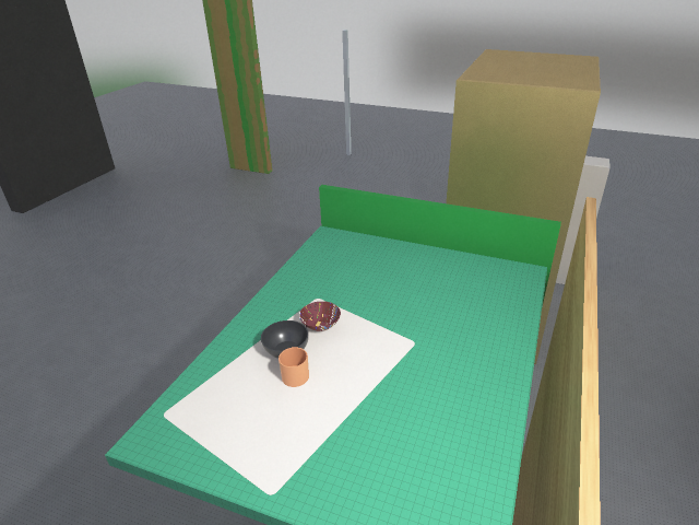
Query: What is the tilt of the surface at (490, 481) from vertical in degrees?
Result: about 90 degrees
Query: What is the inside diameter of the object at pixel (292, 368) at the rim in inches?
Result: about 1.9 inches
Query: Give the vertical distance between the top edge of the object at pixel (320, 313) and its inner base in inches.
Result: about 1.2 inches
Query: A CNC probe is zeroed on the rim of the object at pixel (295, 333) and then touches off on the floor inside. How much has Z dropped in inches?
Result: about 1.4 inches
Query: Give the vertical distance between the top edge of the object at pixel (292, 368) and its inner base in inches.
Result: about 1.7 inches
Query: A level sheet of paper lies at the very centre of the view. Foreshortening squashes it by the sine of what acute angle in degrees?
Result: about 33 degrees
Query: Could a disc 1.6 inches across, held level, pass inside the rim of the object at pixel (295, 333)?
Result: yes
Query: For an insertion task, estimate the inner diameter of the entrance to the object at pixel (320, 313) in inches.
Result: about 3.2 inches
